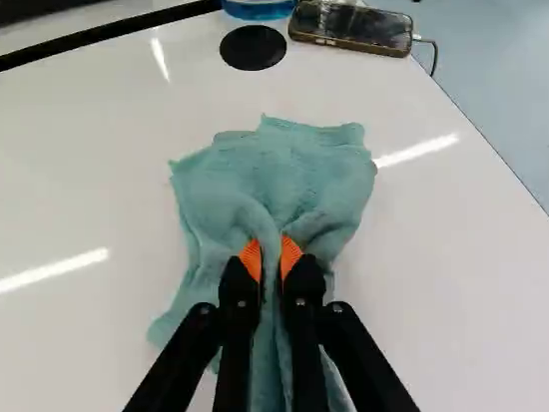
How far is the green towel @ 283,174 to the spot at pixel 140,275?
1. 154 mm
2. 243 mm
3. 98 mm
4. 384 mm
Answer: 1.
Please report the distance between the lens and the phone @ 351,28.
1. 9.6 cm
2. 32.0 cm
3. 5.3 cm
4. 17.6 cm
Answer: 2.
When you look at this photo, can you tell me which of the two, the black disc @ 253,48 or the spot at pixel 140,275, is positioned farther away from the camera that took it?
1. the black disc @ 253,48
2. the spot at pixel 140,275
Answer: 1.
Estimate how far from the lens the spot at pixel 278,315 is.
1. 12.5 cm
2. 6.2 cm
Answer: 1.
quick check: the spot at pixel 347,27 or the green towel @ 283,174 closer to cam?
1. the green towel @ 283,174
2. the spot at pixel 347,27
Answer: 1.
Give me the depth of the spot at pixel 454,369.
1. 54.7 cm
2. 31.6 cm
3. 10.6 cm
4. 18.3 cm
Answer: 4.
